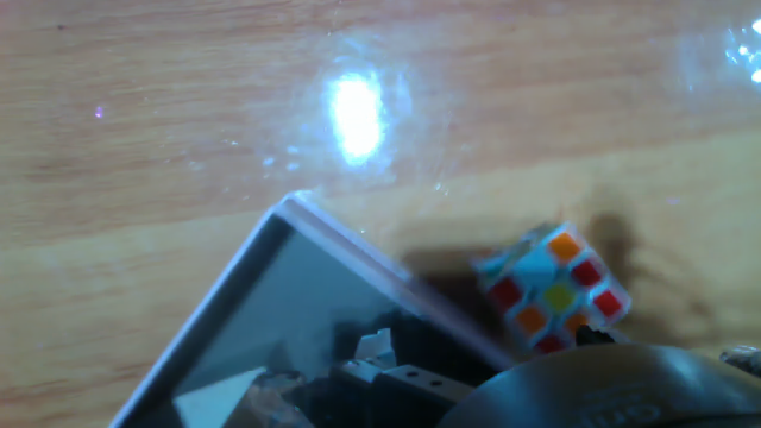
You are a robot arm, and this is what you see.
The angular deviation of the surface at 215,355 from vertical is 86 deg.
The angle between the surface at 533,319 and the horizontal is 8 deg.
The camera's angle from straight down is 3 deg.
